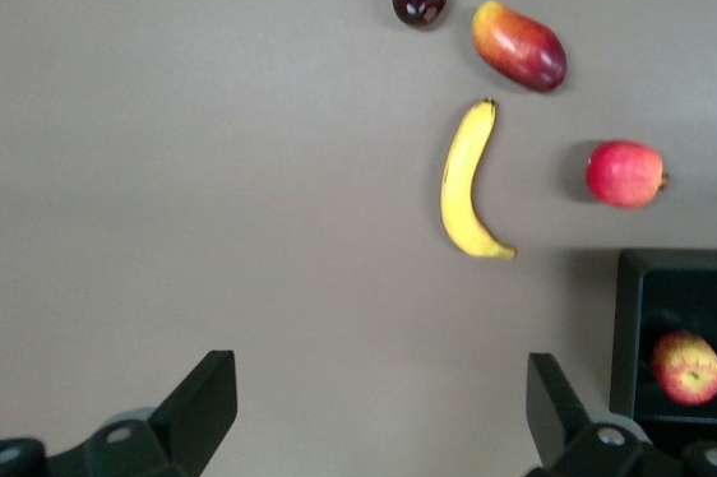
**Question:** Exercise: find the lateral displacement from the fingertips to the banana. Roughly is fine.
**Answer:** 0.07m to the right

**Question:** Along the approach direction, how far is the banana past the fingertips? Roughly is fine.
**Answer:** 0.42m

